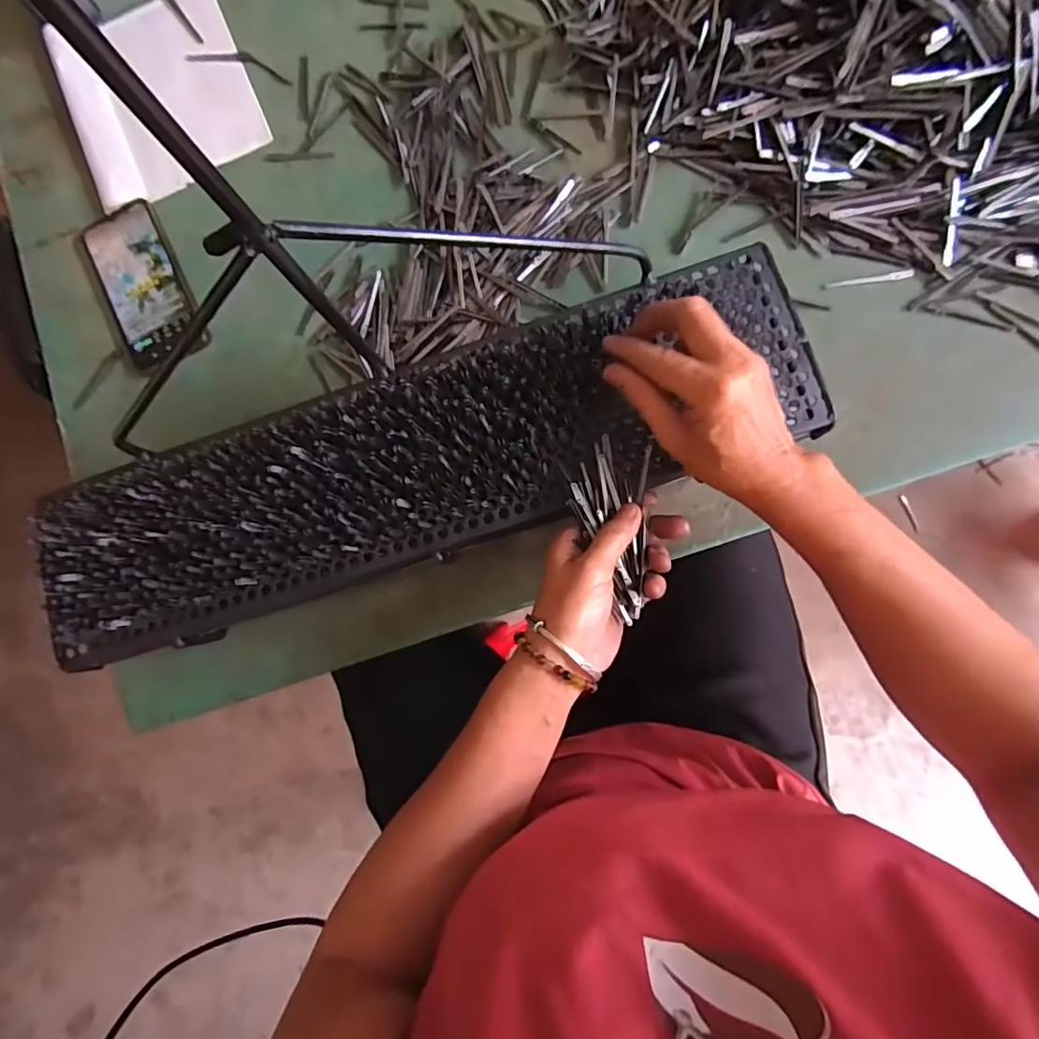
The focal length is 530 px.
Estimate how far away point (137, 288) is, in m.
0.491
